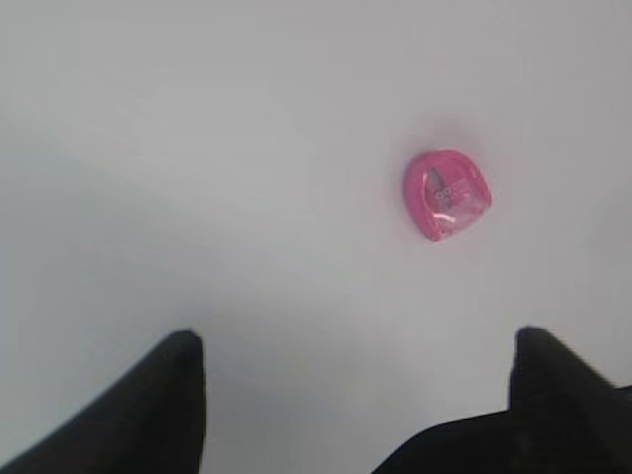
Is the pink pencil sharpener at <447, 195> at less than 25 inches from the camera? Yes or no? Yes
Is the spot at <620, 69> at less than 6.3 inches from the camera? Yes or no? No
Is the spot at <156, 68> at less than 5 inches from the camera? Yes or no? No
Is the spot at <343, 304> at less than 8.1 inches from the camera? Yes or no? No
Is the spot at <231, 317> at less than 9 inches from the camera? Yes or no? No
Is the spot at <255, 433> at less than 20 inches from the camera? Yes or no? Yes
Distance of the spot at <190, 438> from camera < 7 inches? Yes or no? Yes
